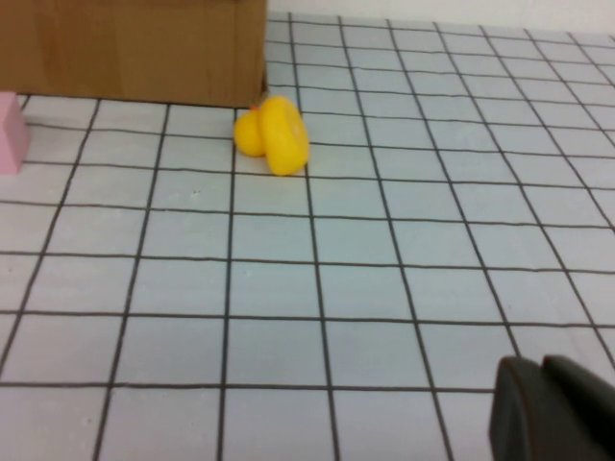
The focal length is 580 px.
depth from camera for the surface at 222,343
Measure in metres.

around 0.270 metres

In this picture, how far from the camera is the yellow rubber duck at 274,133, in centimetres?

around 34.9 centimetres

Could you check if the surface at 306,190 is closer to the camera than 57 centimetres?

yes

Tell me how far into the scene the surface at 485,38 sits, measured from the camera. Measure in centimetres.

around 56.4 centimetres

